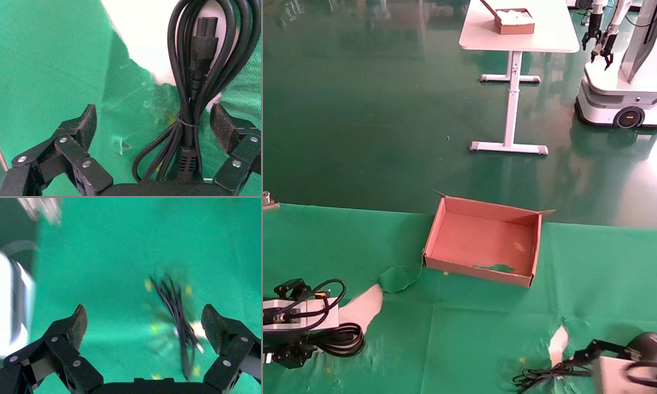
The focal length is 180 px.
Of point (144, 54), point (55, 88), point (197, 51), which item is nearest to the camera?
point (197, 51)

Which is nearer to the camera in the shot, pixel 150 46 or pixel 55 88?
pixel 150 46

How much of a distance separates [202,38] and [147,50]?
6.3cm

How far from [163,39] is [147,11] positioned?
0.100ft

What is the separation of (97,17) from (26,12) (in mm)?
110

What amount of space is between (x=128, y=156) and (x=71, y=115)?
0.103 m

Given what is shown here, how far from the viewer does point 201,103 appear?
0.140 meters

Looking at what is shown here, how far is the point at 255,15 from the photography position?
12.0 centimetres

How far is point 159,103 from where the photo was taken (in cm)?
18.7

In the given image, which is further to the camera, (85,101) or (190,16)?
(85,101)

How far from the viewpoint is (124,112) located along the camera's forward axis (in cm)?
21.4

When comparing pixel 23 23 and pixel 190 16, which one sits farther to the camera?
pixel 23 23

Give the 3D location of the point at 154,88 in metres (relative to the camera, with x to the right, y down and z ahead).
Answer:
(0.026, -0.011, 0.187)

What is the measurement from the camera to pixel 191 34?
0.466ft

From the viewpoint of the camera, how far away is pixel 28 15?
0.237 metres

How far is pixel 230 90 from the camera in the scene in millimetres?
152

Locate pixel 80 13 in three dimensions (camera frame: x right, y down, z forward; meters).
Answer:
(-0.055, -0.094, 0.201)

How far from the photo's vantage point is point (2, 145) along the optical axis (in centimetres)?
39.7

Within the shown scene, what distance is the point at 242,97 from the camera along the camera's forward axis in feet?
0.488

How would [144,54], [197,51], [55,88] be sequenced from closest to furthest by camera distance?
[197,51] < [144,54] < [55,88]

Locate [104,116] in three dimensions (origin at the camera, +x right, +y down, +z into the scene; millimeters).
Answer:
(-32, 24, 232)

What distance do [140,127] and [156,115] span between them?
0.028m

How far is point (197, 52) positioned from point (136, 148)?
138mm
